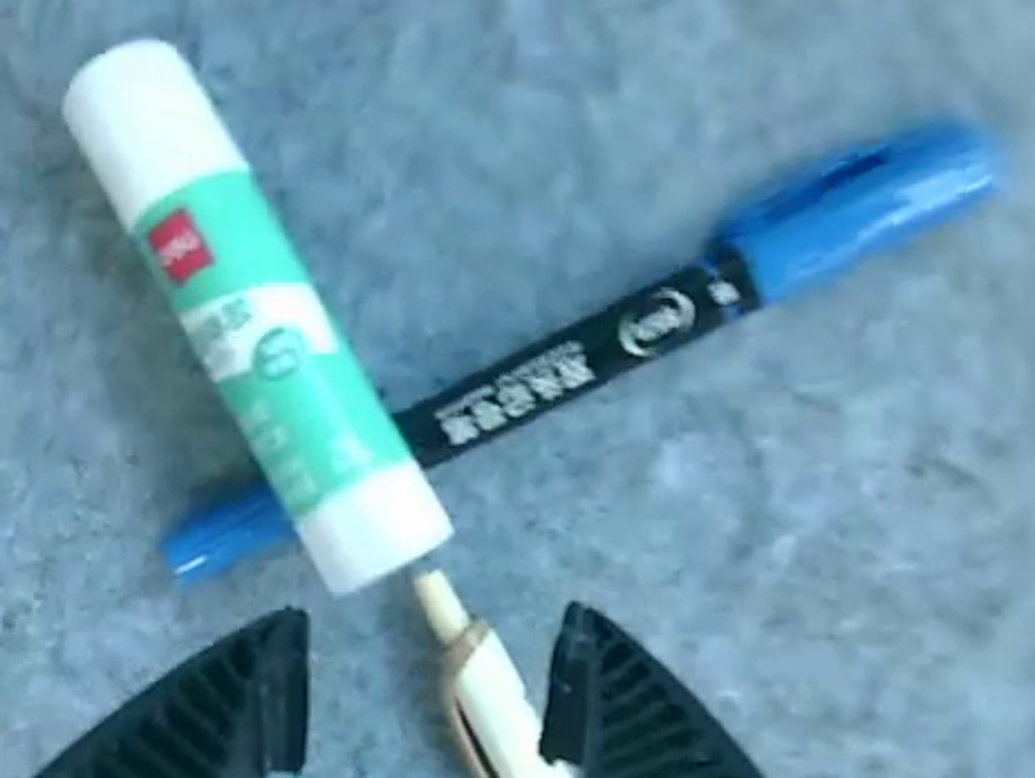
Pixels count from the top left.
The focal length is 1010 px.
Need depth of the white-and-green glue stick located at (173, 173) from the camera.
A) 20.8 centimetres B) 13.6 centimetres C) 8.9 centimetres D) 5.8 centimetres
B
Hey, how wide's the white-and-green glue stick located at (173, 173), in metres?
0.018 metres
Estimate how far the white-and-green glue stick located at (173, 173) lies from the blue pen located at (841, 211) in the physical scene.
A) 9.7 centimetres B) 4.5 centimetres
A
